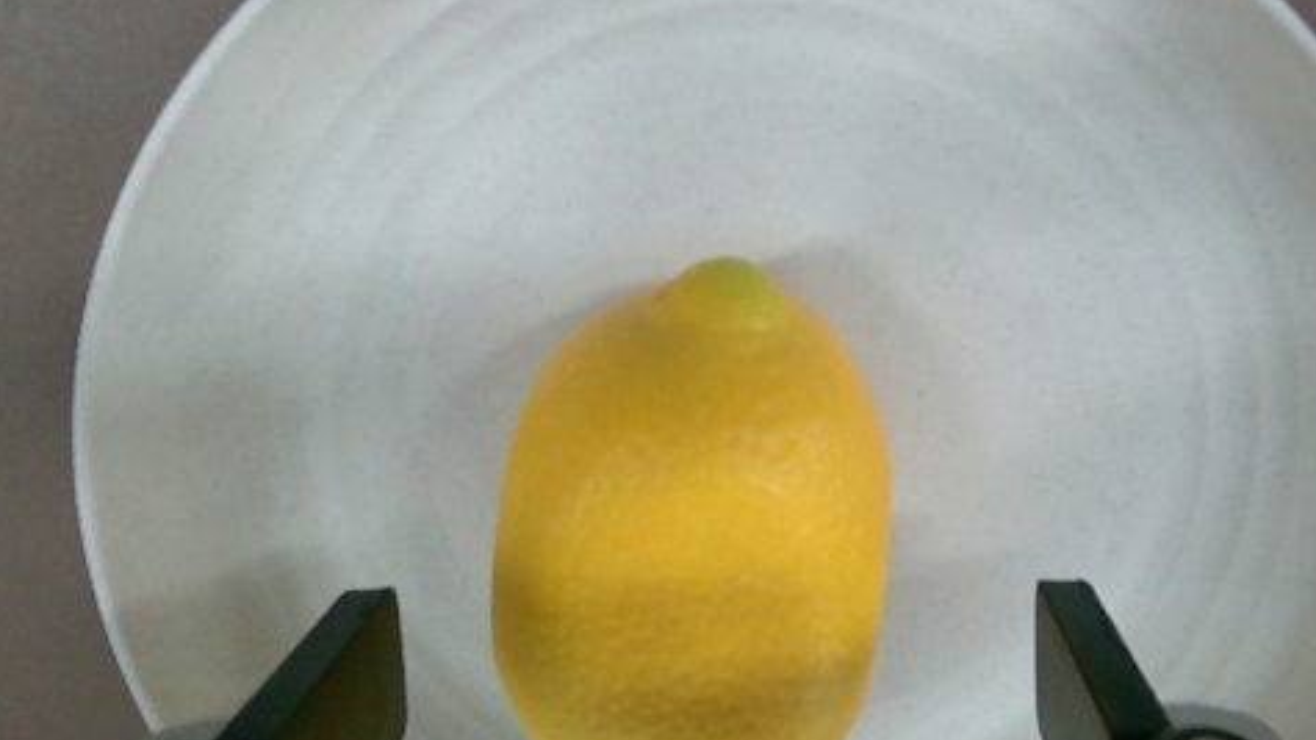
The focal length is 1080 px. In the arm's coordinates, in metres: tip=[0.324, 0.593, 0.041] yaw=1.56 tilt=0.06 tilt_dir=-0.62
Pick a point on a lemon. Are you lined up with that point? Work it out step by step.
Lemon: pixel (694, 555)
Where the gripper would land: (720, 602)
Gap right in the picture ≈ -0.002 m
Gap up in the picture ≈ 0.015 m
Picture right, in the arm's axes = (cos(yaw), sin(yaw)) = (cos(1.56), sin(1.56)) = (0.011, 1.000)
Picture up, in the arm's axes = (-sin(yaw), cos(yaw)) = (-1.000, 0.011)
Move = gap right × picture right + gap up × picture up = -0.002 × (0.011, 1.000) + 0.015 × (-1.000, 0.011) = (-0.015, -0.002) m
Target = tip + move = (0.324, 0.593) + (-0.015, -0.002) = (0.309, 0.591) m
Distance to move = √((-0.015)² + (-0.002)²) = 0.015 m
Lined up (within 0.02 m)? 0.015 < 0.02, so yes
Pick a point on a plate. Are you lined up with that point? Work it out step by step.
Plate: pixel (1092, 212)
Where the gripper would land: (720, 602)
Gap right in the picture ≈ 0.060 m
Gap up in the picture ≈ 0.057 m
Picture right, in the arm's axes = (cos(yaw), sin(yaw)) = (cos(1.56), sin(1.56)) = (0.011, 1.000)
Picture up, in the arm's axes = (-sin(yaw), cos(yaw)) = (-1.000, 0.011)
Move = gap right × picture right + gap up × picture up = 0.060 × (0.011, 1.000) + 0.057 × (-1.000, 0.011) = (-0.056, 0.061) m
Target = tip + move = (0.324, 0.593) + (-0.056, 0.061) = (0.268, 0.654) m
Distance to move = √((-0.056)² + 0.061²) = 0.083 m
Lined up (within 0.02 m)? 0.083 ≥ 0.02, so no
